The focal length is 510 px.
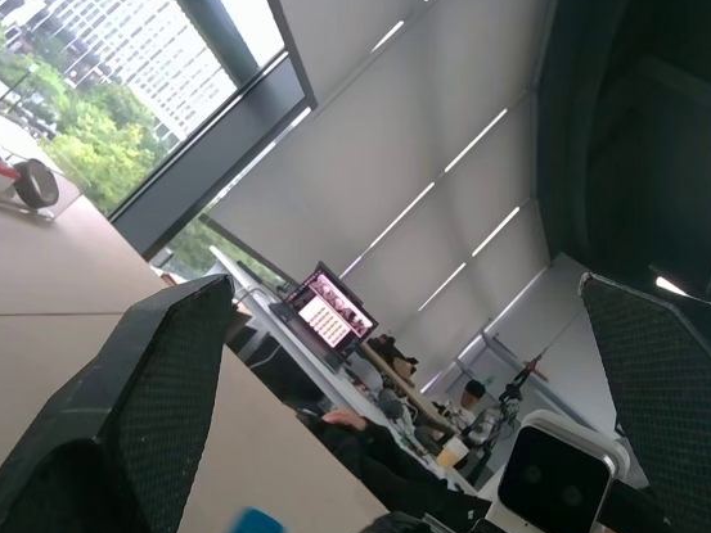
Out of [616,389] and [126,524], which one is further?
[616,389]

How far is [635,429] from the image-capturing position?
82 millimetres

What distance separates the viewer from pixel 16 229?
498mm

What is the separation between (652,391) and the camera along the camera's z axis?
0.078 m

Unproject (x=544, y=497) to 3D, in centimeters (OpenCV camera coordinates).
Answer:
(7.9, 9.7, 21.1)

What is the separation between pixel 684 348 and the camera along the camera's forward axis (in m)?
0.071

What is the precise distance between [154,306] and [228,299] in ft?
0.075

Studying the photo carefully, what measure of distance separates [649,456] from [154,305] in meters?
0.081

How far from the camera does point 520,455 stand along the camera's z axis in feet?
0.717

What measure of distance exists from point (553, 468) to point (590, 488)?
0.016 m

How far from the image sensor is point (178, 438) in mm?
76

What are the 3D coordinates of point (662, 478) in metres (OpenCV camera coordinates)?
(0.046, 0.032, 0.076)

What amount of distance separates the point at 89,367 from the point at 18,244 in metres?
0.490

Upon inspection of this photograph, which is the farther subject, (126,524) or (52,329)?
(52,329)

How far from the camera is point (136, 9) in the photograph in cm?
159.8

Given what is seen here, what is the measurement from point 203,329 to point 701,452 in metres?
0.076

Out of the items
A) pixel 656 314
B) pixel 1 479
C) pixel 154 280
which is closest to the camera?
pixel 1 479

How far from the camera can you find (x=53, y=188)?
55.8 centimetres

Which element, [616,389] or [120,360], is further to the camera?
[616,389]

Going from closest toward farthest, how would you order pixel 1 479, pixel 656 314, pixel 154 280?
pixel 1 479 → pixel 656 314 → pixel 154 280

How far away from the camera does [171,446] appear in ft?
0.244

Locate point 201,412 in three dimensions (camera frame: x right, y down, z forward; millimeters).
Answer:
(-26, 25, 86)
